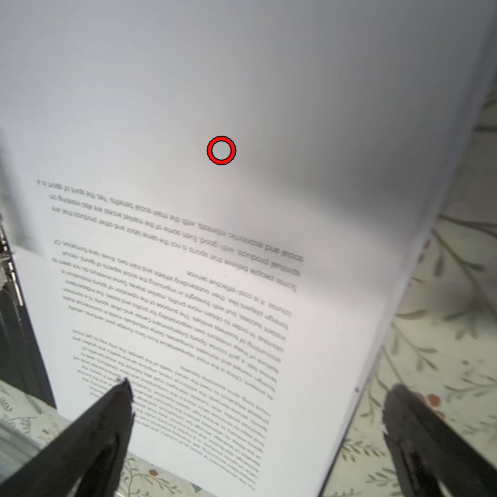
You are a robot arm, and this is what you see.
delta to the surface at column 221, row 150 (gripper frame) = 0.014m left, 0.068m up, 0.052m forward.
